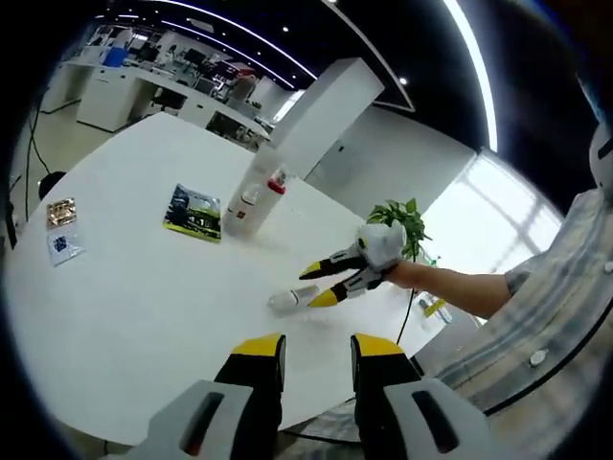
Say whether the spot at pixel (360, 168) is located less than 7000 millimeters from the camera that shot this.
Yes.
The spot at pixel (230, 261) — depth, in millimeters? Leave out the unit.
335
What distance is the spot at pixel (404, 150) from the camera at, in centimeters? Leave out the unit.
271.1
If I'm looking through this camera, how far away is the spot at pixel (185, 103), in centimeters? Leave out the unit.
142.3
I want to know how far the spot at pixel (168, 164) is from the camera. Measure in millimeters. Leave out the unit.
395
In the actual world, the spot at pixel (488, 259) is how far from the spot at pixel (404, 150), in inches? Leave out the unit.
79.0
